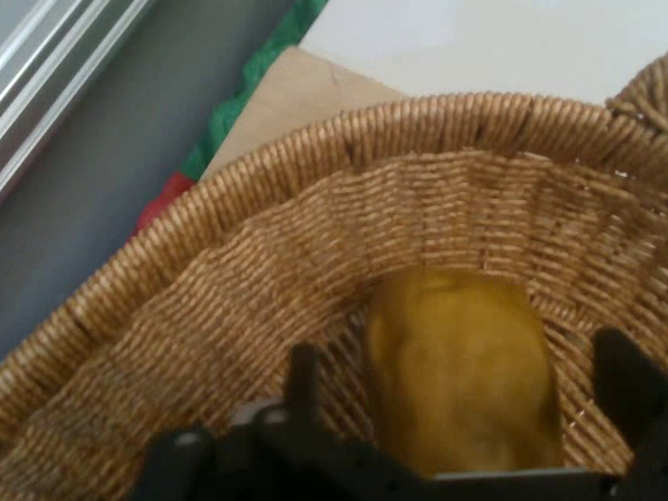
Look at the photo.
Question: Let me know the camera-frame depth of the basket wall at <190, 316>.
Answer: roughly 23.1 cm

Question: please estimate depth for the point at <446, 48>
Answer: roughly 30.6 cm

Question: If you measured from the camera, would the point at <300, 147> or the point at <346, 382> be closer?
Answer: the point at <300, 147>

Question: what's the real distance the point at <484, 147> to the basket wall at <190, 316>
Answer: roughly 11.2 cm

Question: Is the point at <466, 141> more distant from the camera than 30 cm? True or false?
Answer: false

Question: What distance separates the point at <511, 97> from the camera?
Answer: roughly 21.9 cm

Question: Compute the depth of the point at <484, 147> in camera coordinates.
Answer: roughly 23.1 cm

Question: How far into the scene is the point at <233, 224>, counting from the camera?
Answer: roughly 22.6 cm

